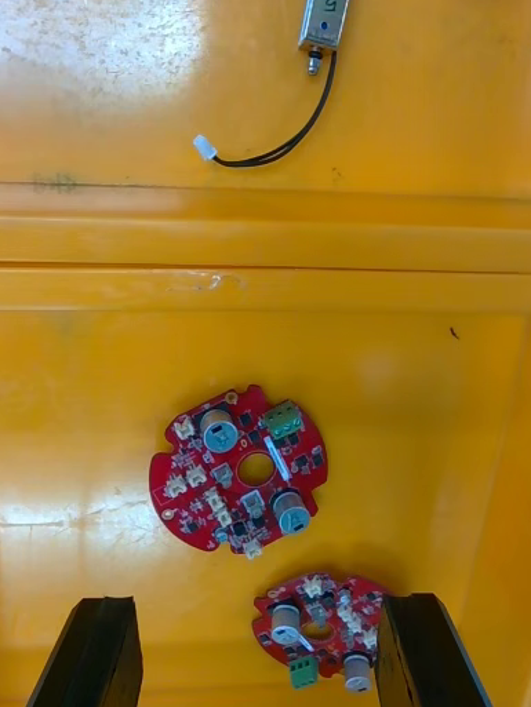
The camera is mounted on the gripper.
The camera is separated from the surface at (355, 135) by 231 mm.
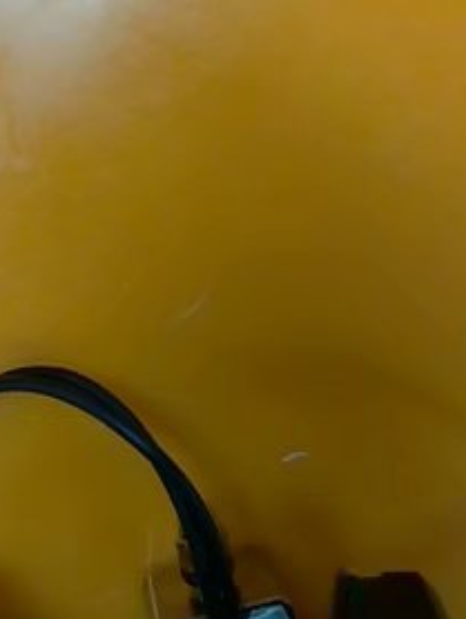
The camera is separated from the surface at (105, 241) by 102 mm.
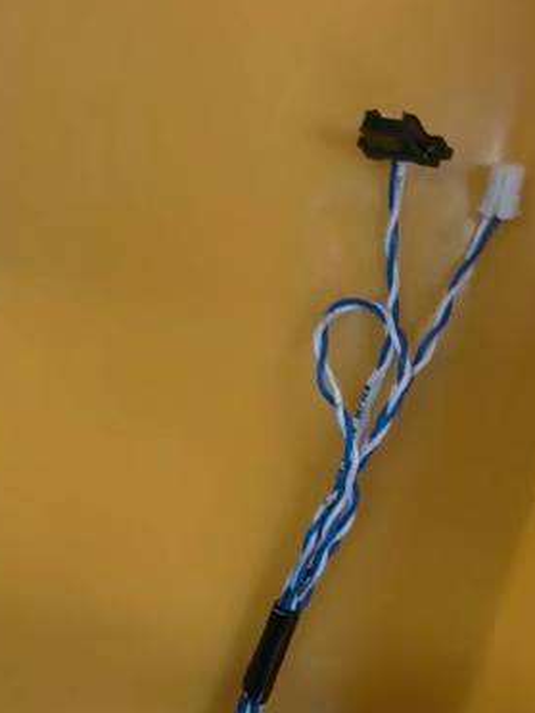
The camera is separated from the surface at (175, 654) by 140 mm.
